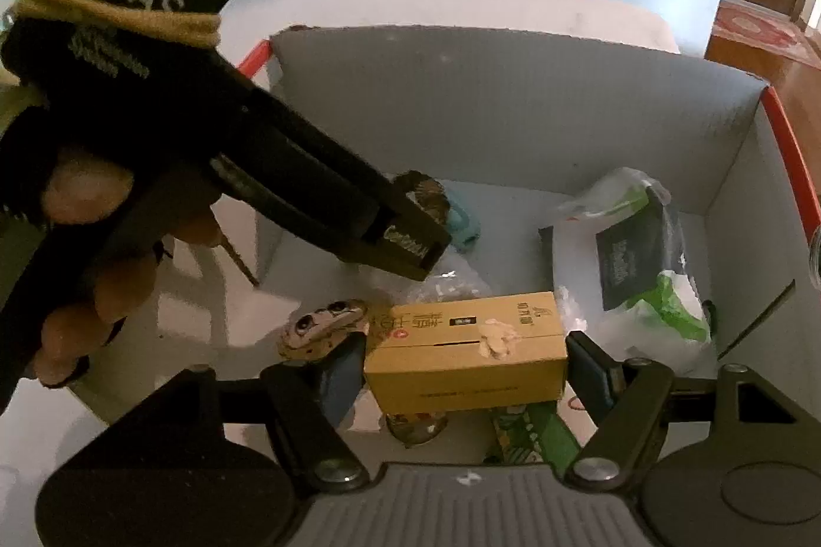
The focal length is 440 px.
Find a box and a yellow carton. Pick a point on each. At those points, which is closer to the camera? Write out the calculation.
Box: pixel (502, 108), depth ~ 22.9 cm
Yellow carton: pixel (466, 349), depth ~ 12.2 cm
Depths: 12.2 < 22.9
Answer: yellow carton
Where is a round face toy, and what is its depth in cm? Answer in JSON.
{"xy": [322, 323], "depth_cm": 19.6}
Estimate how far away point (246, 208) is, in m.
0.22
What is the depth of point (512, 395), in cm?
12.5
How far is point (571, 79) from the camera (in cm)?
20.6
